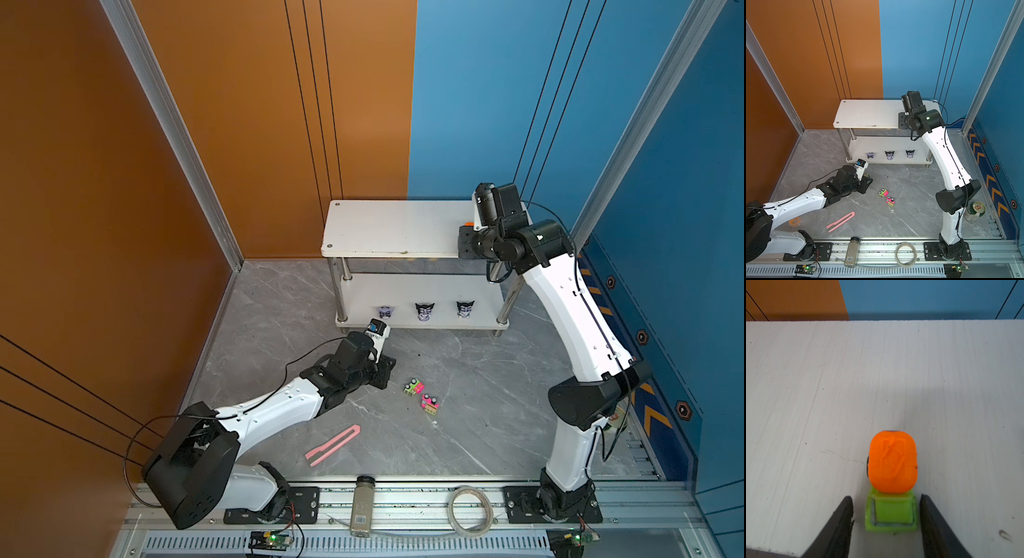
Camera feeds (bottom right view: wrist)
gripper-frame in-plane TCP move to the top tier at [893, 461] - right by 0.5 cm, then up by 3.4 cm
